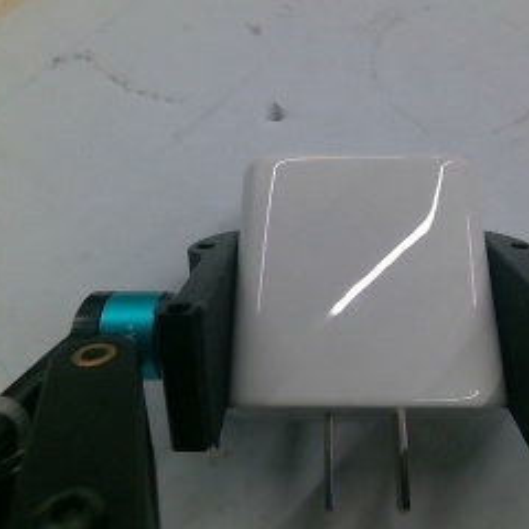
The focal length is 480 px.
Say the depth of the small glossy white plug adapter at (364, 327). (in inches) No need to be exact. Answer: 3 in
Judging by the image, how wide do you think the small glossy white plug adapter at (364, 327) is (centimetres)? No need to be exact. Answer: 4 cm
